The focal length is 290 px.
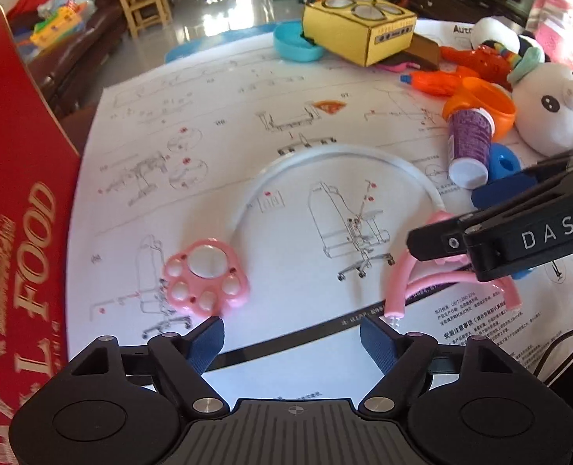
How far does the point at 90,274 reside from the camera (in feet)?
0.646

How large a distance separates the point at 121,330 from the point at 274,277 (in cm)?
11.6

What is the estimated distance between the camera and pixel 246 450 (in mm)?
44

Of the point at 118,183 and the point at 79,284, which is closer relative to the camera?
the point at 79,284

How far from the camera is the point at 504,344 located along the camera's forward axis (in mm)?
148

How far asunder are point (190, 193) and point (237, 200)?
0.140ft

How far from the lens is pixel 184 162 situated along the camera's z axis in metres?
0.247

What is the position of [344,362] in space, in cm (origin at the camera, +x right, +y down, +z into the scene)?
(3.3, 7.5, 15.5)

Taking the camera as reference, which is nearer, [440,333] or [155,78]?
[440,333]

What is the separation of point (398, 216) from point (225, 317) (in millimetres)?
140

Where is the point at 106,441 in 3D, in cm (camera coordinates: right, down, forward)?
(-3.8, 4.2, 4.0)

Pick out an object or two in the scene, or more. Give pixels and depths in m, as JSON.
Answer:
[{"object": "pink paw-shaped disc", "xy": [205, 279], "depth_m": 0.167}]

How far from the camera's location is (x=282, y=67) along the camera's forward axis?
326 mm

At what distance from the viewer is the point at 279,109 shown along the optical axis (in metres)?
0.276

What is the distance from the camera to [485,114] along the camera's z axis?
7.84 inches

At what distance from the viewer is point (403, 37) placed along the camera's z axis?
0.281m

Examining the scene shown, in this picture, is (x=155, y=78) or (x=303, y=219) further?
(x=155, y=78)

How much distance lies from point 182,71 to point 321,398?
0.415 meters
